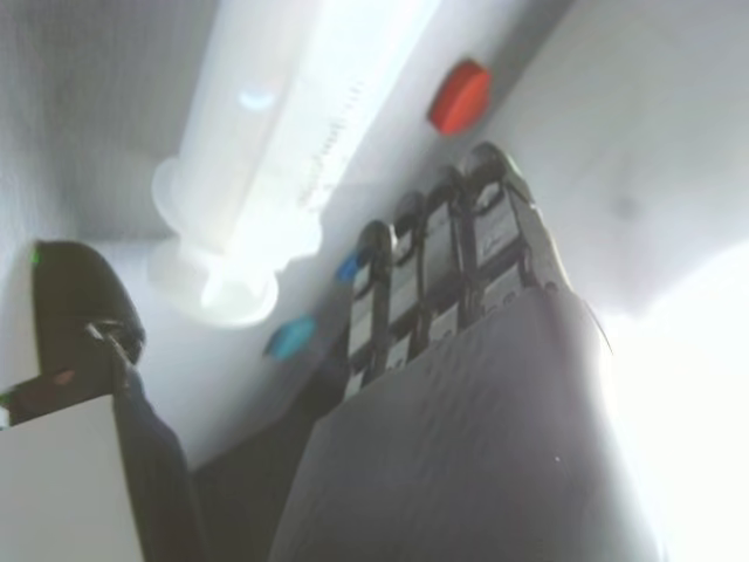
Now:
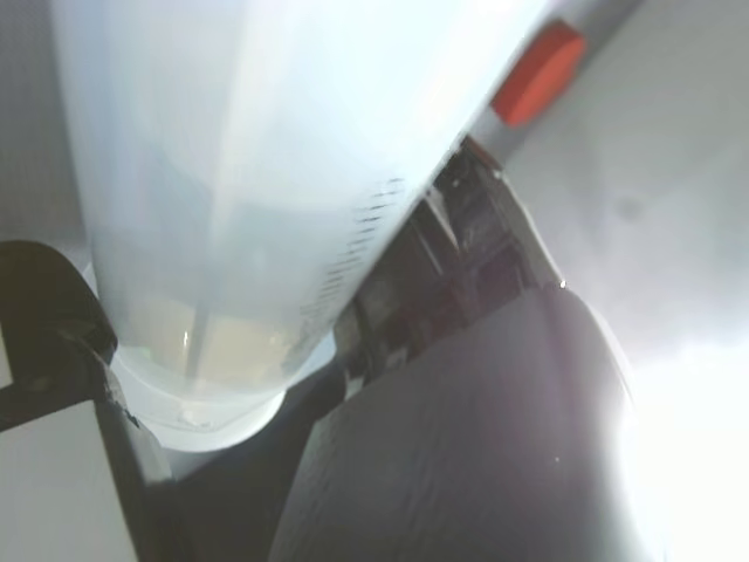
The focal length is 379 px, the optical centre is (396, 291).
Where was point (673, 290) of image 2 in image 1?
[585, 263]
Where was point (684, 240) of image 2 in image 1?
[587, 222]
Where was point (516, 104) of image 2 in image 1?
[445, 117]
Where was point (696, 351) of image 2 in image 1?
[609, 311]
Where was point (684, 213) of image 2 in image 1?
[584, 201]
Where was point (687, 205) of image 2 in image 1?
[586, 195]
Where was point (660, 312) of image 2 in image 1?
[577, 281]
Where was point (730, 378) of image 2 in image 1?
[637, 331]
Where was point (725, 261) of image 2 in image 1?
[618, 235]
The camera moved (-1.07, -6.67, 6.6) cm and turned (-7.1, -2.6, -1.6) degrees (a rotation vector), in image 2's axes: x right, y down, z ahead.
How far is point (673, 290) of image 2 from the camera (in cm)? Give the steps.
In image 1: (585, 263)
Lens distortion: small
Corrected for the turn = (585, 263) rotated by (7.1, 2.6, 1.6) degrees = (612, 220)
Parallax in y = 220 − 290 = -70 px
Pixels from centre = 220 − 291 = -71 px
Depth = (focal length × move down − pixels from centre × move ahead) ÷ parallax = (379 × (-6.67) − (-71) × 6.6) ÷ (-70) = (-2527.93 − (-468.6)) ÷ (-70) = -2059.33 ÷ (-70) = 29.4 cm
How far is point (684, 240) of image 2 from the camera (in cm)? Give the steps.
In image 1: (587, 222)
Lens distortion: small
Corrected for the turn = (587, 222) rotated by (7.1, 2.6, 1.6) degrees = (618, 176)
Parallax in x = 618 − 684 = -66 px
Pixels from centre = 618 − 396 = 222 px
Depth = (focal length × move right − pixels from centre × move ahead) ÷ parallax = (379 × (-1.07) − 222 × 6.6) ÷ (-66) = (-405.53 − 1465.2) ÷ (-66) = -1870.73 ÷ (-66) = 28.3 cm
